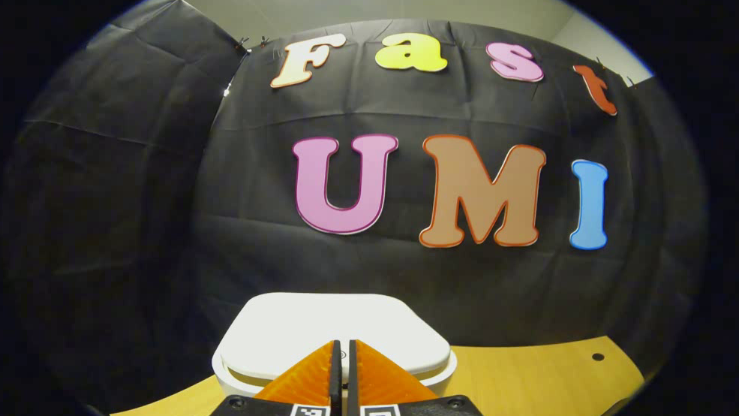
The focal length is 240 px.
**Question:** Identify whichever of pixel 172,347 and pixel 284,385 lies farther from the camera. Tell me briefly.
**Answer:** As for pixel 172,347 and pixel 284,385, the farther away is pixel 172,347.

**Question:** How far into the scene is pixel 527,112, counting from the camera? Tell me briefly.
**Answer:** Seen from the camera, pixel 527,112 lies at a depth of 498 millimeters.

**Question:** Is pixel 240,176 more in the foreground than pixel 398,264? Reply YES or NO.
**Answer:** NO

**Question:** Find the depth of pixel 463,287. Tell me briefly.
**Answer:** Pixel 463,287 has a depth from the camera of 548 millimeters.

